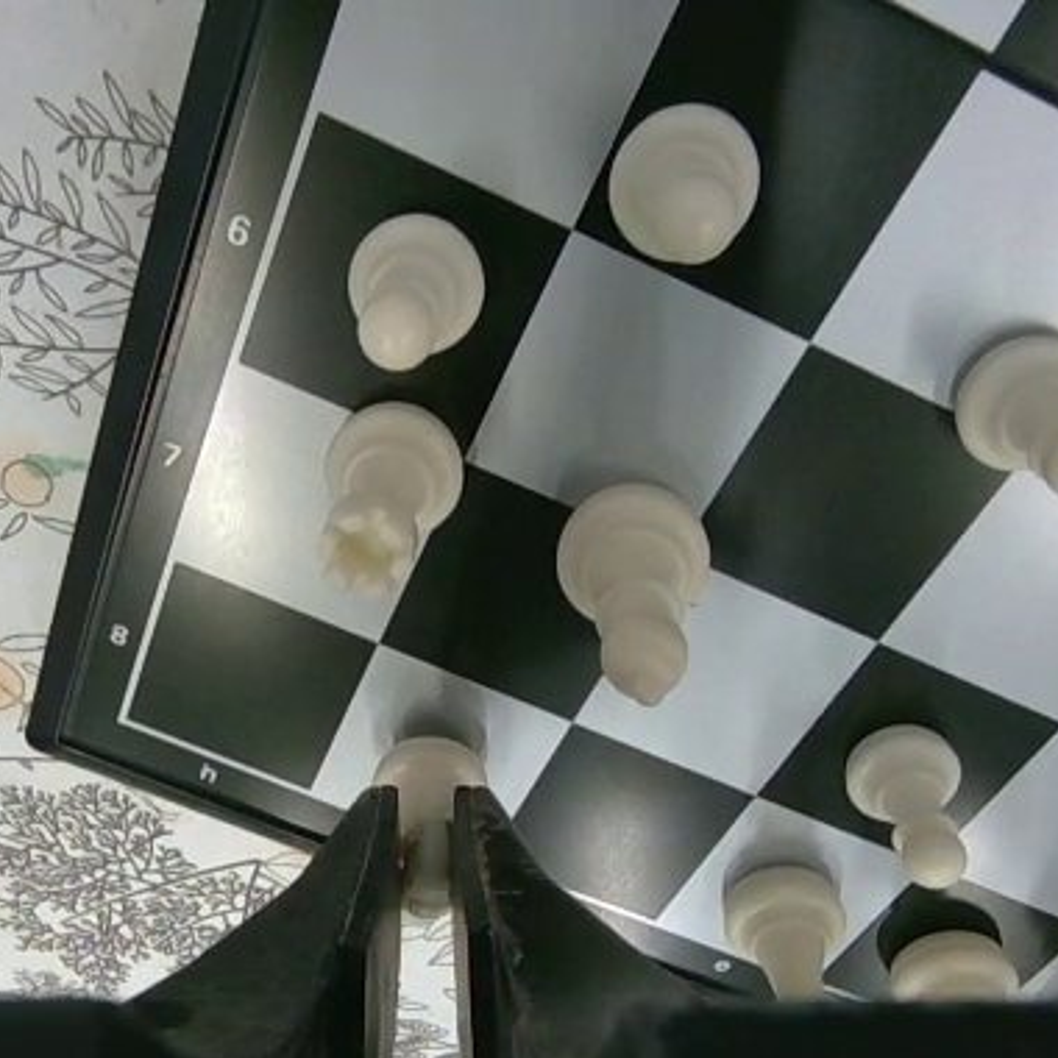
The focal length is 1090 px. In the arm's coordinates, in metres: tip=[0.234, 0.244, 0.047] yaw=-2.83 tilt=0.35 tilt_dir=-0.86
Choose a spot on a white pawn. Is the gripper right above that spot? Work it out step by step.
White pawn: at (1031, 396)
Going straight down, the gripper lands at: (421, 820)
Offset right in the picture ~ 0.068 m
Offset up in the picture ~ 0.058 m
Picture right, in the arm's axes = (cos(yaw), sin(yaw)) = (cos(-2.83), sin(-2.83)) = (-0.952, -0.307)
Picture up, in the arm's axes = (-sin(yaw), cos(yaw)) = (0.307, -0.952)
Move = offset right * picture right + offset up * picture up = 0.068 * (-0.952, -0.307) + 0.058 * (0.307, -0.952) = (-0.047, -0.076) m
Goal = tip + move = (0.234, 0.244) + (-0.047, -0.076) = (0.187, 0.168) m
Length of the move = sqrt((-0.047)**2 + (-0.076)**2) = 0.089 m
Lined up (within 0.02 m)? 0.089 >= 0.02, so no
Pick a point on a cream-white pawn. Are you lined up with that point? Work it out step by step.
Cream-white pawn: at (630, 544)
Going straight down, the gripper lands at: (421, 820)
Offset right in the picture ~ 0.025 m
Offset up in the picture ~ 0.038 m
Picture right, in the arm's axes = (cos(yaw), sin(yaw)) = (cos(-2.83), sin(-2.83)) = (-0.952, -0.307)
Picture up, in the arm's axes = (-sin(yaw), cos(yaw)) = (0.307, -0.952)
Move = offset right * picture right + offset up * picture up = 0.025 * (-0.952, -0.307) + 0.038 * (0.307, -0.952) = (-0.012, -0.044) m
Goal = tip + move = (0.234, 0.244) + (-0.012, -0.044) = (0.222, 0.200) m
Length of the move = sqrt((-0.012)**2 + (-0.044)**2) = 0.046 m
Lined up (within 0.02 m)? 0.046 >= 0.02, so no
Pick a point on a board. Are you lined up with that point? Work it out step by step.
Board: at (989, 168)
Going straight down, the gripper lands at: (421, 820)
Offset right in the picture ~ 0.061 m
Offset up in the picture ~ 0.080 m
Picture right, in the arm's axes = (cos(yaw), sin(yaw)) = (cos(-2.83), sin(-2.83)) = (-0.952, -0.307)
Picture up, in the arm's axes = (-sin(yaw), cos(yaw)) = (0.307, -0.952)
Move = offset right * picture right + offset up * picture up = 0.061 * (-0.952, -0.307) + 0.080 * (0.307, -0.952) = (-0.034, -0.095) m
Goal = tip + move = (0.234, 0.244) + (-0.034, -0.095) = (0.200, 0.149) m
Length of the move = sqrt((-0.034)**2 + (-0.095)**2) = 0.101 m
Lined up (within 0.02 m)? 0.101 >= 0.02, so no
